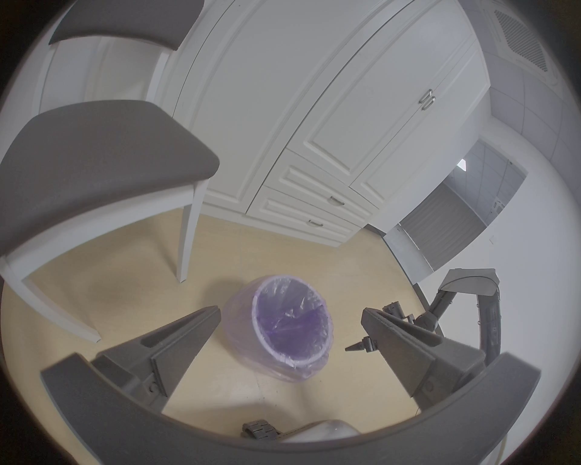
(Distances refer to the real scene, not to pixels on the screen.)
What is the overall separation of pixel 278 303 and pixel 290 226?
54.3 cm

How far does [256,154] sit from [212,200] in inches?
10.95

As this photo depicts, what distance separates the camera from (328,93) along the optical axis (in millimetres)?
414

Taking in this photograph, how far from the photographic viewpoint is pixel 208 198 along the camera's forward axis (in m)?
0.62

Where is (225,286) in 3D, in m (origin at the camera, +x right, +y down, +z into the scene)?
(-0.238, 0.196, 0.538)

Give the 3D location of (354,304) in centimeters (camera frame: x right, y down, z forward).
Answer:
(40.6, 44.6, 88.3)

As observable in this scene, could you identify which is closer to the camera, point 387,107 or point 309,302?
point 309,302

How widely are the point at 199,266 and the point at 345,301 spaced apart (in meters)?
0.79

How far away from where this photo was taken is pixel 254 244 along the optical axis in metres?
0.76

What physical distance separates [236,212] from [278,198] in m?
0.22

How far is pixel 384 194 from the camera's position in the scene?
86.3cm

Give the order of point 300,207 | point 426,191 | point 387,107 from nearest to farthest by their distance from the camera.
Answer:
point 387,107
point 300,207
point 426,191

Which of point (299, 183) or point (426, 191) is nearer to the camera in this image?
point (299, 183)

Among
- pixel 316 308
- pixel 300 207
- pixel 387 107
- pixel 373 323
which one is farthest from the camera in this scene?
pixel 300 207

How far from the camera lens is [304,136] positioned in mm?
522

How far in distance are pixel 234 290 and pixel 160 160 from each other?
0.50 metres

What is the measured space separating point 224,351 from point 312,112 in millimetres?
826

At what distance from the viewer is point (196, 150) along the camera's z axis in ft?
0.69

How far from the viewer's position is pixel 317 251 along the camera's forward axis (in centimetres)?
104.7

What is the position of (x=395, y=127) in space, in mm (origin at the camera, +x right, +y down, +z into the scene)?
(476, -475, 540)

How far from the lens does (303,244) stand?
101.0 centimetres

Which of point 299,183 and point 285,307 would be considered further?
point 299,183

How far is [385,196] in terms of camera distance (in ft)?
2.88
